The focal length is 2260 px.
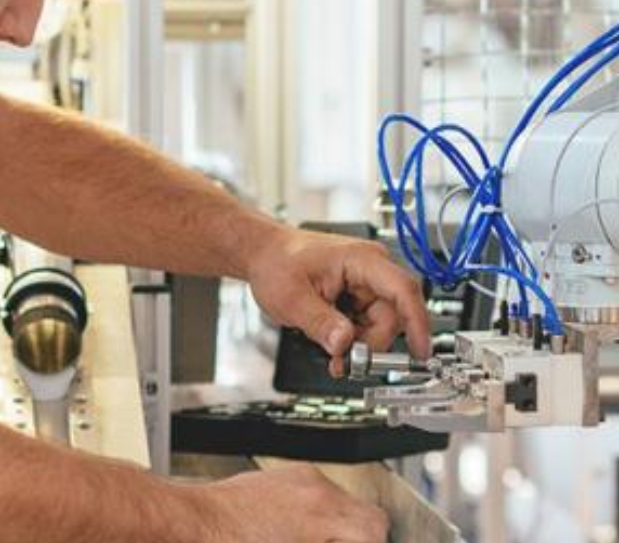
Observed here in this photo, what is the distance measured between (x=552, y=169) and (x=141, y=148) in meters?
0.61

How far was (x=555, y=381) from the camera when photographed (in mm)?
1754

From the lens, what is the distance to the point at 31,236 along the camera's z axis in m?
2.34

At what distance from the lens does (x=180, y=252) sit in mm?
2266

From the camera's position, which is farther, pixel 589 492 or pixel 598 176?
pixel 589 492

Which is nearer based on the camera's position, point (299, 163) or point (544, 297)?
point (544, 297)

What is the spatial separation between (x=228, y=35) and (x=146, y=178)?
1713 mm

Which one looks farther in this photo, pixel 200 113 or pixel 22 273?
pixel 200 113

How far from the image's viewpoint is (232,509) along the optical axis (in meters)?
1.61

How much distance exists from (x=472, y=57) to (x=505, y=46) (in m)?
0.06

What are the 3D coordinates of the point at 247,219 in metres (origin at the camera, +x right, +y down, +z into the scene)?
(-0.06, -0.05, 2.21)

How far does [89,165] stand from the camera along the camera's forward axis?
231 cm

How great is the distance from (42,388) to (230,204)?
35 centimetres

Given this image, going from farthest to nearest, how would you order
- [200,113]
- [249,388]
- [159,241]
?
1. [200,113]
2. [249,388]
3. [159,241]

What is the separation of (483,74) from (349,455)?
720mm

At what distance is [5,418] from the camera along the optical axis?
7.74ft

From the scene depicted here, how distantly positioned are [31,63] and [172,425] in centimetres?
81

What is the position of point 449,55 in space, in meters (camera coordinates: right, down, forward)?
(0.19, -0.29, 3.05)

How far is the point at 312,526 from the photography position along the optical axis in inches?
63.4

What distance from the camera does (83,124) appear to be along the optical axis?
234 centimetres

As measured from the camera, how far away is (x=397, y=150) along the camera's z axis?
303 cm

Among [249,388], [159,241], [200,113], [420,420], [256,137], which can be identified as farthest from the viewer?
[200,113]

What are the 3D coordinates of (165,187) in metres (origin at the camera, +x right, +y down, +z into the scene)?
(-0.14, -0.09, 2.28)
